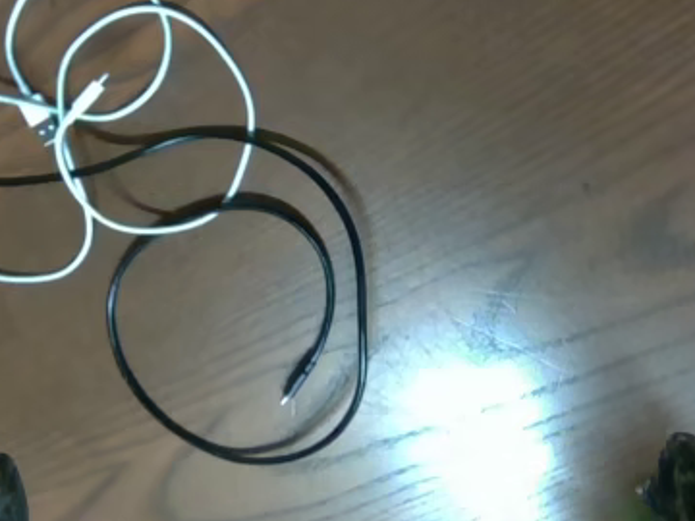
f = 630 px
Can you measure point (423, 134) to point (244, 199)? Report lengths in cm. Tell me briefly. Answer: Around 10.1 centimeters, point to point.
Tell me if point (423, 134) is beyond 20 centimeters from the camera. Answer yes or no. Answer: yes
If I'm looking through this camera, how far away is point (659, 303)? Report lengths in cm. Tell me briefly. Answer: About 32.1 centimeters.
How far into the scene is point (473, 469), counting from the camera? Report lengths in cm. Answer in a sentence. Answer: That's 35.7 centimeters.
In this picture, how far from the camera is point (244, 199)? Report lengths in cm. Tell me briefly. Answer: Depth: 33.8 centimeters.
What depth does the camera see point (16, 91) at? Report lengths in cm. Answer in a sentence. Answer: Its depth is about 34.1 centimeters.
Tell me the distance from the viewpoint to point (333, 220). Report lengths in cm. Tell me briefly. Answer: Looks like 33.4 centimeters.
